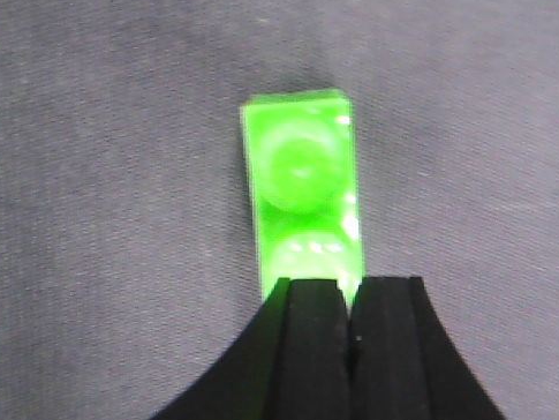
(1) Along the viewing direction, how far away is the bright green two-stud block seen at (301, 180)?
(1) 16.3 cm
(2) 11.1 cm
(3) 7.6 cm
Solution: 1
(2) what correction lines the end effector up with the bright green two-stud block seen at (301, 180)? horizontal and vertical
[cm]
Solution: Left 1.0 cm, up 0.5 cm
